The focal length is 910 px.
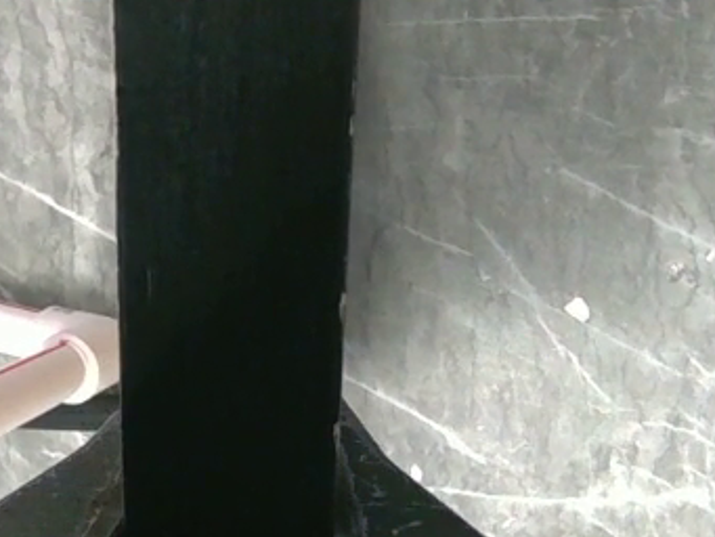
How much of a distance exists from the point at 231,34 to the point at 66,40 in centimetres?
37.9

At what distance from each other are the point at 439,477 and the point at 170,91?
359 mm

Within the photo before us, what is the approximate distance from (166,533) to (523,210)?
1.006ft

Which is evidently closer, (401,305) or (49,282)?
(401,305)

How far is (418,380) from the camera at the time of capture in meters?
0.41

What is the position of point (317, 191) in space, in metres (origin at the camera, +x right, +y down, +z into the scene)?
(-0.004, -0.007, 0.082)

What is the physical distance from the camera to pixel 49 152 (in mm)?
438

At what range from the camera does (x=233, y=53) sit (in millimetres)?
78

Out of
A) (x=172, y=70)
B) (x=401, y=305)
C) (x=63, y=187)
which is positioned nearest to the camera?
(x=172, y=70)

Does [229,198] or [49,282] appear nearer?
[229,198]

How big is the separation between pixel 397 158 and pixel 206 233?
0.31 metres

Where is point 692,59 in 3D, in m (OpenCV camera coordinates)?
(0.125, -0.078, 0.352)

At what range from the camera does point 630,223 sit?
371 millimetres

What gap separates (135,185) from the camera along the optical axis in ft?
0.27

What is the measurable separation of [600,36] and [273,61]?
306mm

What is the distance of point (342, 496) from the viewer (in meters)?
0.10

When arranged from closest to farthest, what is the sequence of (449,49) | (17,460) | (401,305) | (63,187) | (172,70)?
(172,70)
(449,49)
(401,305)
(63,187)
(17,460)

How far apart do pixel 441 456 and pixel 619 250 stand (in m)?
0.12

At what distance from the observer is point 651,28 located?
1.159ft

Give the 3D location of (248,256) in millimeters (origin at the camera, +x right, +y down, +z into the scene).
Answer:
(-10, -1, 83)

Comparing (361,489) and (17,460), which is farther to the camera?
(17,460)

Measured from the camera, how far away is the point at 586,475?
1.302 feet

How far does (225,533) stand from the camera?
0.09 m
